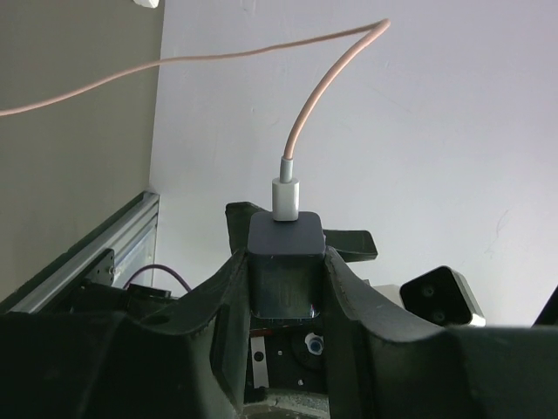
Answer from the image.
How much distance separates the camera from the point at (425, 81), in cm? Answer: Approx. 59.9 centimetres.
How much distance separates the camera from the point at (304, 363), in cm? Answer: Approx. 21.3 centimetres.
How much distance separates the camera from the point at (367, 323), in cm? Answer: Approx. 6.9 centimetres.
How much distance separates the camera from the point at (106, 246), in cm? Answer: Approx. 53.0 centimetres.
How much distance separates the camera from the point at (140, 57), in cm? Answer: Approx. 50.3 centimetres.
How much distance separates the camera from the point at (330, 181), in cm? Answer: Approx. 68.2 centimetres.
